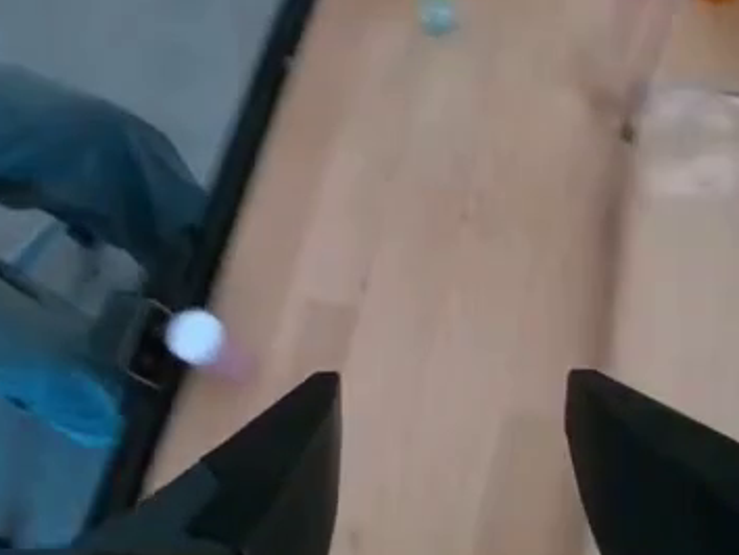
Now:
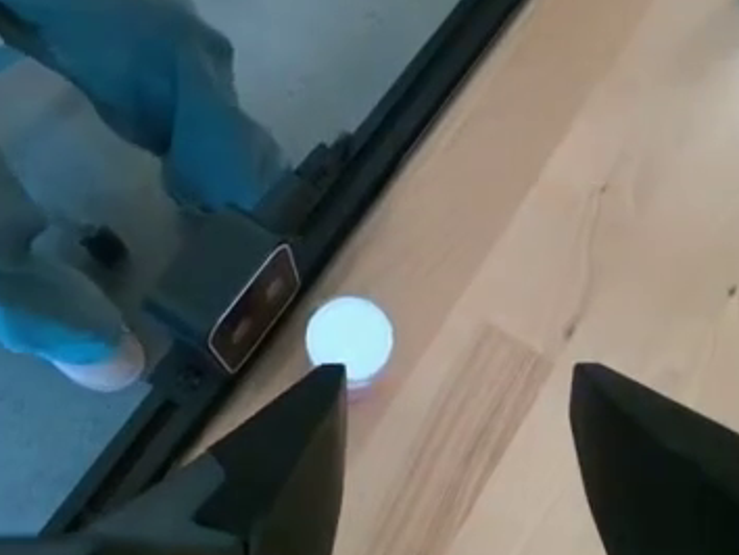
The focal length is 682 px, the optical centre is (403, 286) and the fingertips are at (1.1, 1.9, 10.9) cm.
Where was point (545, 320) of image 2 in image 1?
[347, 284]
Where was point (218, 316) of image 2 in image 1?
[128, 352]
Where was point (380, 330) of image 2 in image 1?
[214, 326]
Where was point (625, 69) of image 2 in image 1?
[360, 101]
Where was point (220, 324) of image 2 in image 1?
[132, 357]
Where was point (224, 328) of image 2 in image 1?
[136, 359]
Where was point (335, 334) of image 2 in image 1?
[190, 338]
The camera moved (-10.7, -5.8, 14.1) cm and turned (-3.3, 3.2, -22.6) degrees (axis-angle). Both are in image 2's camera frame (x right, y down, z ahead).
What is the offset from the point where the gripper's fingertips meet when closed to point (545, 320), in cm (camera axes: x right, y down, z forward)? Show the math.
Match in image 1: (347, 284)
Lens distortion: small
With the camera's turn undone = (347, 284) rotated by (3.3, -3.2, 22.6) degrees = (322, 217)
Disparity in x = 322 - 545 = -223 px
Pixels from centre = 322 - 403 = -81 px
Depth = (focal length * move right - pixels from centre * move ahead) / disparity = (682 * (-10.7) - (-81) * 14.1) / (-223) = (-7297.4 - (-1142.1)) / (-223) = -6155.3 / (-223) = 27.6 cm
Right of the camera = (x - centre x) * depth / focal length = (545 - 403) * 27.6 / 682 = 5.7 cm
Down from the camera = (y - centre y) * depth / focal length = (320 - 286) * 27.6 / 682 = 1.4 cm
Offset = (right, down, depth) - fingertips = (5.7, 1.4, 27.6) - (1.1, 1.9, 10.9) = (4.6, -0.5, 16.7) cm
Between the fingers? no
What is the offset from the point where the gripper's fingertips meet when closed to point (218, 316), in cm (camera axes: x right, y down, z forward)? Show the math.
Match in image 1: (128, 352)
Lens distortion: small
With the camera's turn undone = (128, 352) rotated by (3.3, -3.2, 22.6) degrees = (87, 194)
Disparity in x = 87 - 218 = -131 px
Pixels from centre = 87 - 403 = -316 px
Depth = (focal length * move right - pixels from centre * move ahead) / disparity = (682 * (-10.7) - (-316) * 14.1) / (-131) = (-7297.4 - (-4455.6)) / (-131) = -2841.8 / (-131) = 21.7 cm
Right of the camera = (x - centre x) * depth / focal length = (218 - 403) * 21.7 / 682 = -5.9 cm
Down from the camera = (y - centre y) * depth / focal length = (316 - 286) * 21.7 / 682 = 1.0 cm
Offset = (right, down, depth) - fingertips = (-5.9, 1.0, 21.7) - (1.1, 1.9, 10.9) = (-7.0, -0.9, 10.8) cm
Between the fingers? no
